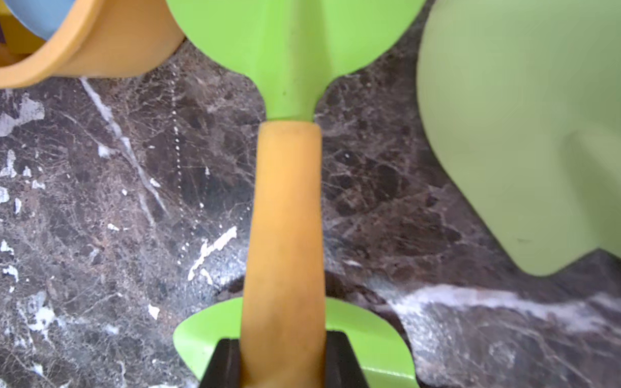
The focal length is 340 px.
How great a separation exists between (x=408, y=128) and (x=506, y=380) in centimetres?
9.4

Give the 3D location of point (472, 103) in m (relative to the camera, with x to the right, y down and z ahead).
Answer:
(0.054, -0.029, 0.122)

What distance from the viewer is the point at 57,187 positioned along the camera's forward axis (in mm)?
182

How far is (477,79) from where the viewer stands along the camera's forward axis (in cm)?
12.0

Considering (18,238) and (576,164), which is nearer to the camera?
(576,164)

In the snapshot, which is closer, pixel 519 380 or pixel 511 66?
pixel 511 66

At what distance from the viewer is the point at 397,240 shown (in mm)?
142

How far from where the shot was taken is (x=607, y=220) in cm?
11.9

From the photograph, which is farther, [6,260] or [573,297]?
[6,260]

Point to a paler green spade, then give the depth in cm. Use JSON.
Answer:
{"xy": [578, 111], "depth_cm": 11.7}

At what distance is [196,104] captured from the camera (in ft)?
0.506

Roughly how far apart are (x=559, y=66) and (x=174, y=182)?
157mm

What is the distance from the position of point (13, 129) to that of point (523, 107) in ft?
0.844

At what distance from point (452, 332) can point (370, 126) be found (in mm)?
80

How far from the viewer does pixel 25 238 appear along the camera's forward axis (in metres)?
0.194

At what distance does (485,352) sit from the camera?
142mm

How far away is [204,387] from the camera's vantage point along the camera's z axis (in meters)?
0.076

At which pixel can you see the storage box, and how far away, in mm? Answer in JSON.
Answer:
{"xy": [129, 5], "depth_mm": 97}

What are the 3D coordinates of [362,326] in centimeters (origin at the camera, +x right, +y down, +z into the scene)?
(1.9, 4.8, 14.4)
